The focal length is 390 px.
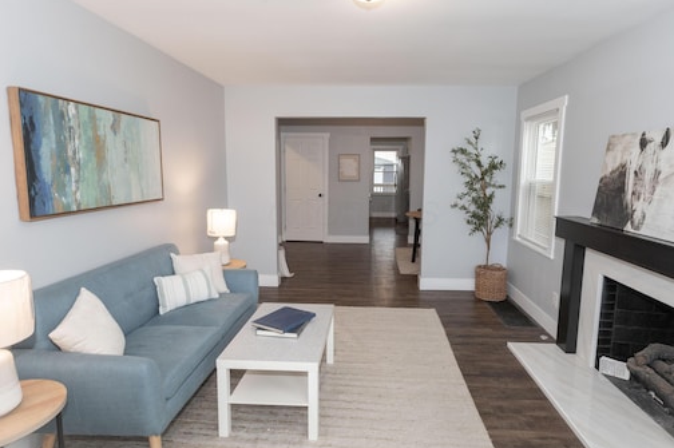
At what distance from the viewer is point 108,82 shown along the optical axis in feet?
8.98

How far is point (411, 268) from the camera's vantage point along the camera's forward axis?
5906mm

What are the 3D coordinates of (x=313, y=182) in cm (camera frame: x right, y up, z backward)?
(-45, 83, -775)

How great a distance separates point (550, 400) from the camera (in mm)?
2516

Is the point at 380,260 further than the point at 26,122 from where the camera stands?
Yes

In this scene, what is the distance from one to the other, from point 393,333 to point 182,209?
7.56 ft

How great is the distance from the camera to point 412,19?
8.11ft

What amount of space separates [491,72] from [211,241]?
349 cm

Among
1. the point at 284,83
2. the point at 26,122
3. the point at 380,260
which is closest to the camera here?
the point at 26,122

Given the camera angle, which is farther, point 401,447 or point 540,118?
point 540,118

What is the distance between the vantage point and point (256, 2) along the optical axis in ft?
7.44

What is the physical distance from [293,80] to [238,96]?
2.65 ft

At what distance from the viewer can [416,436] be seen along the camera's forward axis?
2.21 meters

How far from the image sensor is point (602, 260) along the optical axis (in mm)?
2740

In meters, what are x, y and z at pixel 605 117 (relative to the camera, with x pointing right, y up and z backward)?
(1.96, 0.78, -2.76)

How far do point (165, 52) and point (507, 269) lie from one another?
427 centimetres

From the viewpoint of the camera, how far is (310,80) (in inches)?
172

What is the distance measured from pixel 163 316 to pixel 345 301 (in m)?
2.11

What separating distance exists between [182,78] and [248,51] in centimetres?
86

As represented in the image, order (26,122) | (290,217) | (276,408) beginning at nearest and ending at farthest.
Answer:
(26,122) < (276,408) < (290,217)

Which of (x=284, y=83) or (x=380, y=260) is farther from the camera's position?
(x=380, y=260)

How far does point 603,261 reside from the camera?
2724mm

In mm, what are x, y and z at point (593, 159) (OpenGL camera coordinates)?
(1964, 493, -2910)
